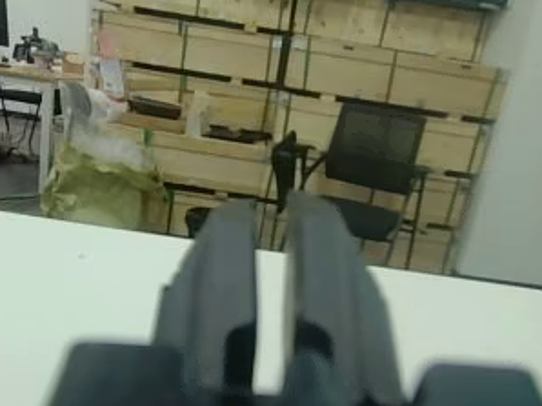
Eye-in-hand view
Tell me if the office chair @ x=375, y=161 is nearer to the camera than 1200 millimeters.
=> Nope.
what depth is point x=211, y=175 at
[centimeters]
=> 279.1 centimeters, roughly.
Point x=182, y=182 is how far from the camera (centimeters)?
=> Approximately 281.9 centimeters.
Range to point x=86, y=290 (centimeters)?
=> About 47.3 centimeters.
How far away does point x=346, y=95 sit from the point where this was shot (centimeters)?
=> Roughly 275.6 centimeters from the viewpoint.
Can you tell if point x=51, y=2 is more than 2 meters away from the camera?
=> Yep.
